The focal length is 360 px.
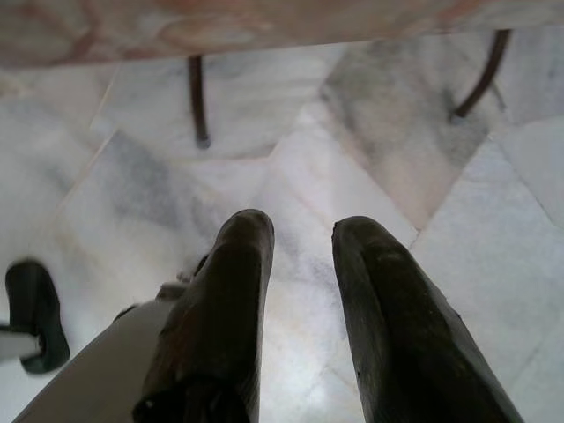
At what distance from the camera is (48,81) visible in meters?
0.629

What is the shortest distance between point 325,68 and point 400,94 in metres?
0.151

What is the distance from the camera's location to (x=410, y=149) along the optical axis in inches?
26.44

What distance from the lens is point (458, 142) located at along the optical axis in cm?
68.0

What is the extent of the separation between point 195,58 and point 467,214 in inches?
22.16

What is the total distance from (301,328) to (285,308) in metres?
0.047

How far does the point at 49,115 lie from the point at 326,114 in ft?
1.628

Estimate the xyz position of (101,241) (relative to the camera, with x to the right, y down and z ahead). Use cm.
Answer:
(-31.8, 6.8, 63.0)

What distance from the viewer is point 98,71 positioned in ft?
2.083

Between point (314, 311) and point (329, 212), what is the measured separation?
18.6cm

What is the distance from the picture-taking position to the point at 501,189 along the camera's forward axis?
68.9 centimetres

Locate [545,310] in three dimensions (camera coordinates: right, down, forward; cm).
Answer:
(52.8, 21.6, 69.8)

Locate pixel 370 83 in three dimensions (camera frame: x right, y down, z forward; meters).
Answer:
(0.170, -0.225, 0.669)

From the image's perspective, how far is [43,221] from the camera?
0.622 meters

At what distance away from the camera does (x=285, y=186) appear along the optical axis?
655 millimetres

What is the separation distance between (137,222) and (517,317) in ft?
2.470

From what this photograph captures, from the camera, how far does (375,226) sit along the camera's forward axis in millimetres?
88

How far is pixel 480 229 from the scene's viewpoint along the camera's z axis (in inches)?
26.97
